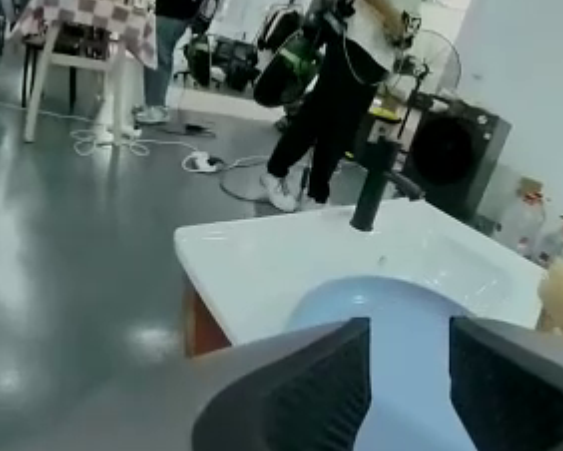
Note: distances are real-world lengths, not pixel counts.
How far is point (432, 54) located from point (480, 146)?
1421 millimetres

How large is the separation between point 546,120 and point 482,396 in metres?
2.66

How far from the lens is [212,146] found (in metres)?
2.08

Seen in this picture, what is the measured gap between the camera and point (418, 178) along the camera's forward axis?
2008 mm

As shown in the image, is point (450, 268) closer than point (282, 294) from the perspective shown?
No

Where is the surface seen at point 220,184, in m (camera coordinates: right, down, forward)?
(-0.329, -0.212, 1.700)

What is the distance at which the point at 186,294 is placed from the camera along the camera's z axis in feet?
1.44

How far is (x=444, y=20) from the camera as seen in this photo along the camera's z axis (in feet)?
7.78

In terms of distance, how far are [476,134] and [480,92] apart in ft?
2.80

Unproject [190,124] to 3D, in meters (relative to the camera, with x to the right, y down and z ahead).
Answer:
(-0.715, -0.730, 2.331)

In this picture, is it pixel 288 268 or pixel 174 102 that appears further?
pixel 174 102

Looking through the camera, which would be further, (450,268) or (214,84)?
(214,84)

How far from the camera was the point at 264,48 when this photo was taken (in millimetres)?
3864

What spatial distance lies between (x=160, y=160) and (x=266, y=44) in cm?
288.1

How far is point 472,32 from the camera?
1984mm

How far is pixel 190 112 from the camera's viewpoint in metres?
2.59

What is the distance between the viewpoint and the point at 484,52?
1.93 metres

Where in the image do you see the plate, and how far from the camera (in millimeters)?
[402, 416], 222 millimeters
